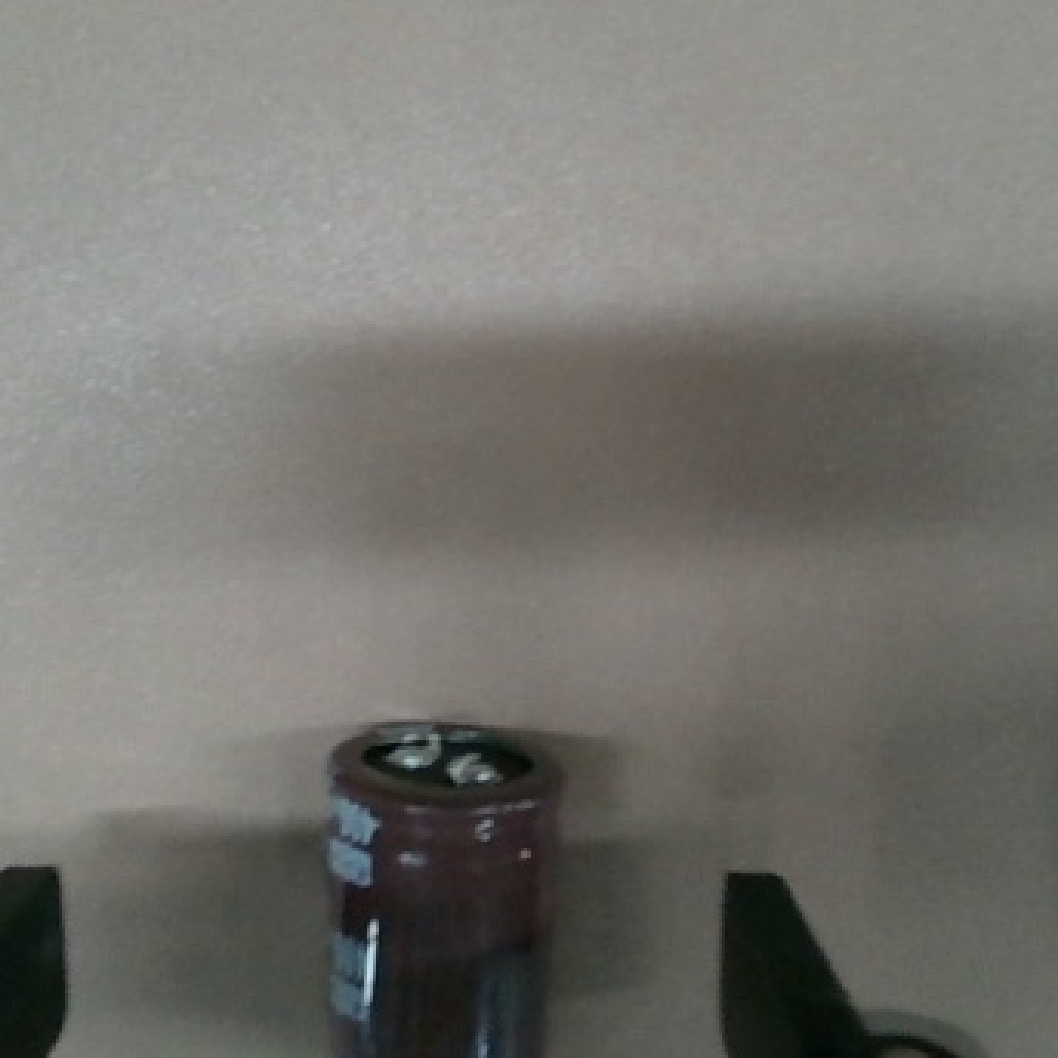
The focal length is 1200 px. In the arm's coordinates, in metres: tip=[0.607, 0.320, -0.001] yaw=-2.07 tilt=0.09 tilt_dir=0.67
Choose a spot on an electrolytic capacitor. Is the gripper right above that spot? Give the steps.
Electrolytic capacitor: pixel (433, 976)
Going straight down, the gripper lands at: (391, 943)
Offset right in the picture ~ 0.009 m
Offset up in the picture ~ 0.005 m, ignoring height (the point only appears below the landing spot because of the viewpoint)
Picture right, in the arm's axes = (cos(yaw), sin(yaw)) = (cos(-2.07), sin(-2.07)) = (-0.479, -0.878)
Picture up, in the arm's axes = (-sin(yaw), cos(yaw)) = (0.878, -0.479)
Move = offset right * picture right + offset up * picture up = 0.009 * (-0.479, -0.878) + 0.005 * (0.878, -0.479) = (0.000, -0.010) m
Target = tip + move = (0.607, 0.320) + (0.000, -0.010) = (0.607, 0.310) m
Length of the move = sqrt(0.000**2 + (-0.010)**2) = 0.010 m
Lined up (within 0.02 m)? 0.010 < 0.02, so yes
